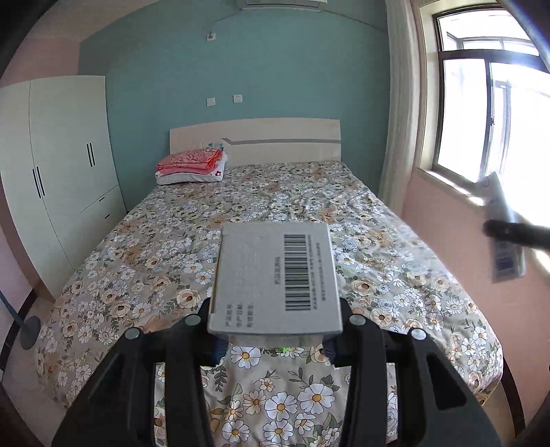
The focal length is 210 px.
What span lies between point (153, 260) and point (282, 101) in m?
1.864

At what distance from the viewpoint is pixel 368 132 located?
79.09 inches

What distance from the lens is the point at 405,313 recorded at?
1.831ft

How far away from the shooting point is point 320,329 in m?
0.062

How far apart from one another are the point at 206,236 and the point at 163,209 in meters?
0.586

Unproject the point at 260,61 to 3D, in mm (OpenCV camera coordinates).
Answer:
(-169, -1680, 1622)

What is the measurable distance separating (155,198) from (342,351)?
1789mm

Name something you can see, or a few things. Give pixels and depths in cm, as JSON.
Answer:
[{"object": "grey barcoded box", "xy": [275, 279], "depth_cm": 7.0}, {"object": "floral bedspread", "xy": [165, 248], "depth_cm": 92.6}]

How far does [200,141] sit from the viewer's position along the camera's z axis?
1.946 meters

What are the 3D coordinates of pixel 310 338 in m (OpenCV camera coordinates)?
(0.011, 0.038, 0.065)

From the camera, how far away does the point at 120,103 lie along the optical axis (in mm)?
1628

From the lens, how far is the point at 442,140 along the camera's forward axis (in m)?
1.398

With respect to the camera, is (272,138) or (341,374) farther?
(272,138)

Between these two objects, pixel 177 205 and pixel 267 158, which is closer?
pixel 177 205

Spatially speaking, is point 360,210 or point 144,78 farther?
point 144,78

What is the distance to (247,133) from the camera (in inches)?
77.09

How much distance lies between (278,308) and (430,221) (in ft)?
6.563

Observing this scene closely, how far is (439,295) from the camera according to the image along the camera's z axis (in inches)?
23.14
